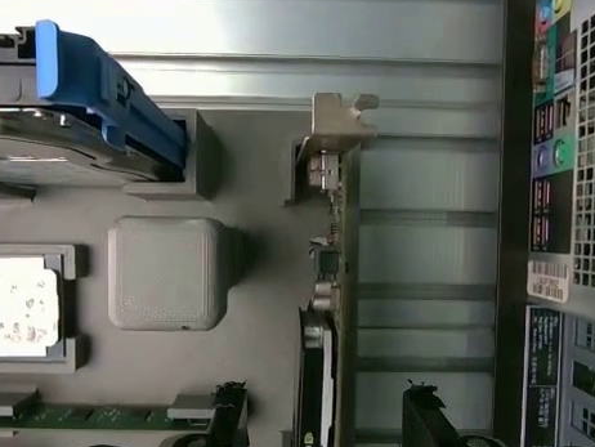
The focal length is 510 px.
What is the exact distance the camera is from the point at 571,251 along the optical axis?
0.217m

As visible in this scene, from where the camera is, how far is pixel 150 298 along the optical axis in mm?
125

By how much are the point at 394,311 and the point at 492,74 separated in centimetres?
13.5

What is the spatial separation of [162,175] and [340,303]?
0.096m

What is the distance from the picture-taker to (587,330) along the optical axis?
23.7 cm

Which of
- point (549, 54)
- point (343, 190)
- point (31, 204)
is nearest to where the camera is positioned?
point (343, 190)

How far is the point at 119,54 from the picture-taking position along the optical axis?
0.886ft

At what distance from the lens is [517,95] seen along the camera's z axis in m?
0.254

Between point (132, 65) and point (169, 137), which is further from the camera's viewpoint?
point (132, 65)

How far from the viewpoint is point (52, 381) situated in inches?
10.24

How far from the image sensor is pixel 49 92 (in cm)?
10.6

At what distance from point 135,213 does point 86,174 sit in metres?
0.058

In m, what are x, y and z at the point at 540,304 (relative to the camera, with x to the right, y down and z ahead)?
(0.118, 0.039, 0.243)

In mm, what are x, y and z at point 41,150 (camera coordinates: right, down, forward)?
(-74, -21, 147)

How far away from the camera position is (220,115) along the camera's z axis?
0.265 m

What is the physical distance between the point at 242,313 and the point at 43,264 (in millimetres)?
102

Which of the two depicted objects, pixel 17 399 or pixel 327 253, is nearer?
pixel 327 253
